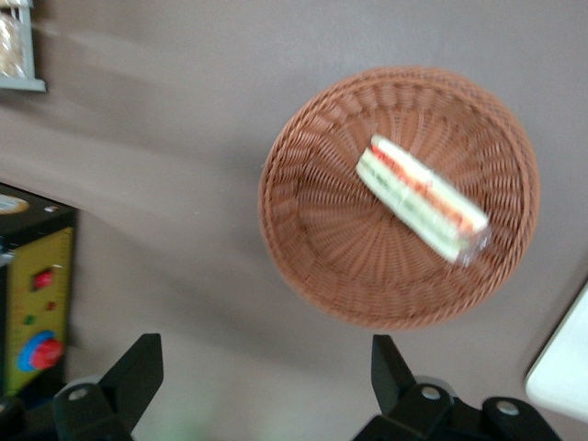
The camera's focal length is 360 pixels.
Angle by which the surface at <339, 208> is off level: 4 deg
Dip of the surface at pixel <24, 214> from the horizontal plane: 90 deg
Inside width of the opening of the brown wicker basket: 10.8 inches
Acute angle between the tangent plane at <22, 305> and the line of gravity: 0 deg
